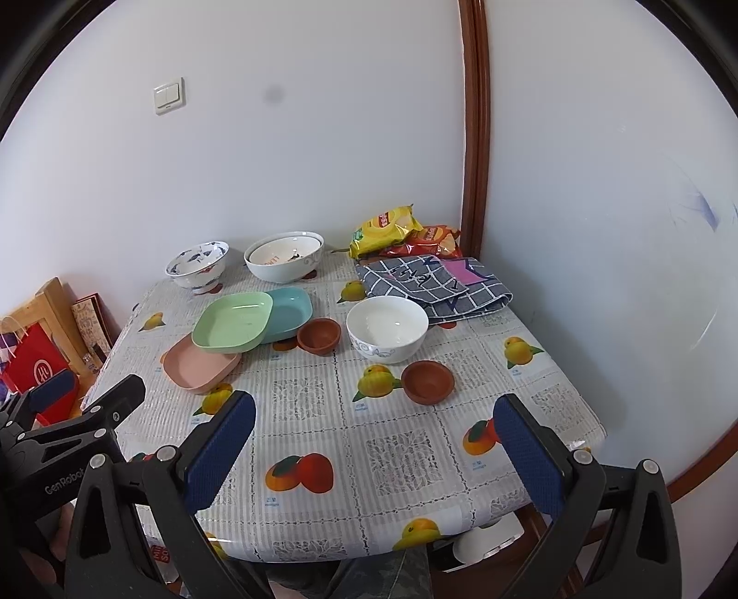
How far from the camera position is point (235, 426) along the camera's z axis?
91 mm

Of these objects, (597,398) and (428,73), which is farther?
(428,73)

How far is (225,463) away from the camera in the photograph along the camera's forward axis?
79mm

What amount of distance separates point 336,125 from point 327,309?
1.556ft

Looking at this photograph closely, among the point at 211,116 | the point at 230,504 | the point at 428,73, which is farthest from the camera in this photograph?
the point at 428,73

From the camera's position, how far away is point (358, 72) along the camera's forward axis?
0.524 m

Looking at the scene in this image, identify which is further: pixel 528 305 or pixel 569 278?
pixel 528 305

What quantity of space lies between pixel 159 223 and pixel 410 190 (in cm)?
73.6

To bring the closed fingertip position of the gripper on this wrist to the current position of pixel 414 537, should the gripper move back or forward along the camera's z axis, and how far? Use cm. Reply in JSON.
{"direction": "forward", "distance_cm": 10.6}

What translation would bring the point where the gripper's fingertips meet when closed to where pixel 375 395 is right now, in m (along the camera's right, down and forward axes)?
(-0.001, 0.078, 0.257)

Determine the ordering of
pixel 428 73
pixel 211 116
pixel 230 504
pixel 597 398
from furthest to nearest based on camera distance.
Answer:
pixel 428 73 > pixel 211 116 > pixel 597 398 > pixel 230 504

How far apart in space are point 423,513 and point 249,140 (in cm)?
82.1

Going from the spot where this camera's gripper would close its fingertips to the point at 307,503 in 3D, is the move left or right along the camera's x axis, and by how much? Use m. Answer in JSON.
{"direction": "left", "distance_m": 0.077}

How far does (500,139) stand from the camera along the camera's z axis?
1.934 ft

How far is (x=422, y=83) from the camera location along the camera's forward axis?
0.562 m

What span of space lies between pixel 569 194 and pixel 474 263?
270mm

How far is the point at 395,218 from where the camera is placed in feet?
2.143

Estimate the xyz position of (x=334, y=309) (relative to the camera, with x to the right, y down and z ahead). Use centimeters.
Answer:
(-8.0, -0.9, 54.9)

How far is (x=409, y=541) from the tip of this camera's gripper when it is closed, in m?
0.237

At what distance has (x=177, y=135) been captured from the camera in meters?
0.497

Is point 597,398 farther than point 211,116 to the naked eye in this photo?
No

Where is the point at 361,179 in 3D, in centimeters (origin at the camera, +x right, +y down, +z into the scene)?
(-3.6, -35.9, 70.1)

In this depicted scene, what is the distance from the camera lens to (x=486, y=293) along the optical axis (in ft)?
1.681

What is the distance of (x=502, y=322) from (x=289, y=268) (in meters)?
0.449

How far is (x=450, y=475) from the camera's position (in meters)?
0.287

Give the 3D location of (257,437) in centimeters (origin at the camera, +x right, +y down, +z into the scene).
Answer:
(-15.6, 16.4, 32.8)

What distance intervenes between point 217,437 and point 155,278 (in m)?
0.898
